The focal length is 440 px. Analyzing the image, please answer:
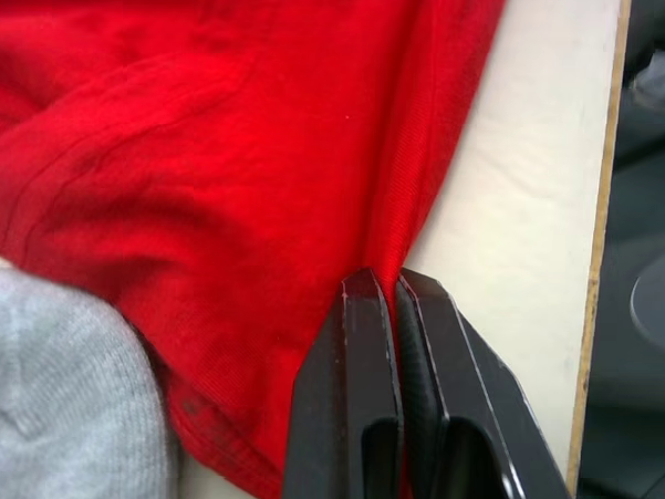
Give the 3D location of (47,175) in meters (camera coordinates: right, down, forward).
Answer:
(-0.066, -0.017, 0.100)

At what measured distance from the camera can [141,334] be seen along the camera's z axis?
9.1 cm

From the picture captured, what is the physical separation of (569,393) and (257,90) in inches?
4.19

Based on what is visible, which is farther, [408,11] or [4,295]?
[408,11]

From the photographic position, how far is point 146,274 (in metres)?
0.093

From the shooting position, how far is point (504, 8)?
126mm

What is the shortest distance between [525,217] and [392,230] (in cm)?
3.6

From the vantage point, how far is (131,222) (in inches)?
3.83

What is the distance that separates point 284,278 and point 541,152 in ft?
0.241

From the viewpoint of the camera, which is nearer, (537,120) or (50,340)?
(50,340)

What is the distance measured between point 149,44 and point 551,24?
4.61 inches

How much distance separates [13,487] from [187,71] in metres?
0.104

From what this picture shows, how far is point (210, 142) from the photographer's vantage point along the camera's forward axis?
110 millimetres

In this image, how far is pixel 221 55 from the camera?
0.125 metres

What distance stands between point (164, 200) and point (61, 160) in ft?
0.090

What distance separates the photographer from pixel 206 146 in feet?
0.357

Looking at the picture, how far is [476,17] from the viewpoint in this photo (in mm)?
121

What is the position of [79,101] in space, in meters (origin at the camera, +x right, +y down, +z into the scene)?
(-0.066, -0.039, 0.113)

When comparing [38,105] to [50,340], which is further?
[38,105]

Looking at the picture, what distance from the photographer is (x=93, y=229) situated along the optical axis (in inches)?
3.82

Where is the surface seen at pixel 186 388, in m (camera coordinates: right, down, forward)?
(-0.028, 0.027, 0.084)
